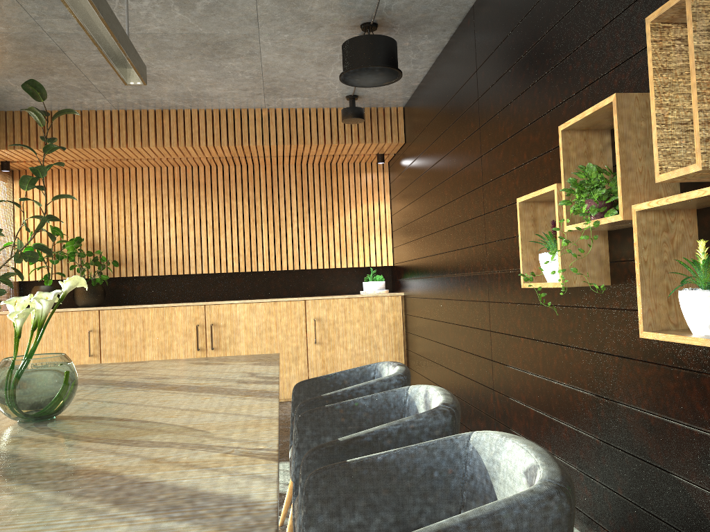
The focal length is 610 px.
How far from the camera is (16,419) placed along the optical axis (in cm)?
225

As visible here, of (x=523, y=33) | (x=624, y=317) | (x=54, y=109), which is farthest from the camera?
(x=54, y=109)

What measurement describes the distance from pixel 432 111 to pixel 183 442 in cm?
481

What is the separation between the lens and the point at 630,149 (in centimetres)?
236

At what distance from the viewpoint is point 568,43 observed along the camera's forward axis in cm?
322

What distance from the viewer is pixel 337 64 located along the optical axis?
19.1 feet

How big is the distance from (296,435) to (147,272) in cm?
585

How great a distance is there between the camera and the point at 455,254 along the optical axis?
5450 mm

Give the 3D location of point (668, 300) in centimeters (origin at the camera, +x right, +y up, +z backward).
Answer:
(116, -13, -226)

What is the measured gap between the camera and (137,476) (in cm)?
153

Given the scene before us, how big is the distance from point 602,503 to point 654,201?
1694mm

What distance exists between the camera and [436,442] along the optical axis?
186 centimetres

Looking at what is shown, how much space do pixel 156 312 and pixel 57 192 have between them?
7.04 ft

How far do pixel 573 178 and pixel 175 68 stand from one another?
436cm

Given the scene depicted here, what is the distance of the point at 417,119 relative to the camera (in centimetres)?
665

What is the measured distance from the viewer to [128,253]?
26.2 ft

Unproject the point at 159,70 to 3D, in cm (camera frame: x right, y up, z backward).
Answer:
(-184, 184, -578)

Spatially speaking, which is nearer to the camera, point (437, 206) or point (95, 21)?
point (95, 21)

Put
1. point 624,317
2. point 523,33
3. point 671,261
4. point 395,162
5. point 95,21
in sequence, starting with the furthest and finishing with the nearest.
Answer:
point 395,162 → point 523,33 → point 95,21 → point 624,317 → point 671,261

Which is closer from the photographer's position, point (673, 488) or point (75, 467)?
point (75, 467)

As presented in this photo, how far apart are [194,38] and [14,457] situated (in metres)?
4.13

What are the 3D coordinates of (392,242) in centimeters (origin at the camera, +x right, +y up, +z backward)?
(51, 32, -846)
